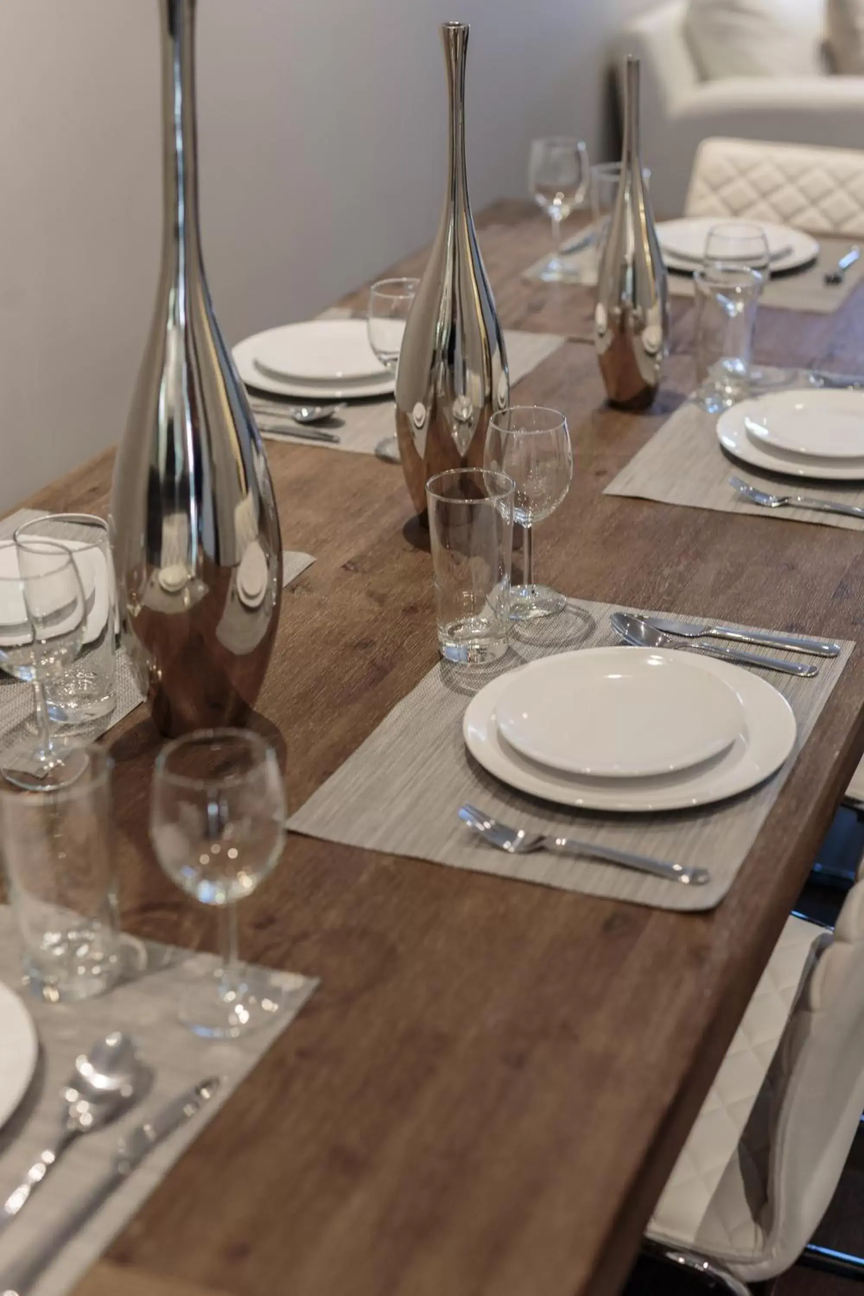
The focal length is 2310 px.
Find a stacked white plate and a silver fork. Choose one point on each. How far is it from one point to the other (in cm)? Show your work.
Stacked white plate: pixel (628, 729), depth ≈ 183.8 cm
Silver fork: pixel (574, 846), depth ≈ 171.3 cm
Difference in the image plane ≈ 9.8 cm
Depth difference = 183.8 - 171.3 = 12.5 cm
Straight-line distance = √(difference in the image plane² + depth difference²) = √(9.8² + 12.5²) = 15.9 cm
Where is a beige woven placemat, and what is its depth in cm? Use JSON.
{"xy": [444, 775], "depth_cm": 181.5}
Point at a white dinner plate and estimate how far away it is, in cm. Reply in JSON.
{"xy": [659, 788], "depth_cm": 177.1}
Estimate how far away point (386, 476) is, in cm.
244.1
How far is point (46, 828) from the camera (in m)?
1.54
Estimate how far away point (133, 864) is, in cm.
173.2
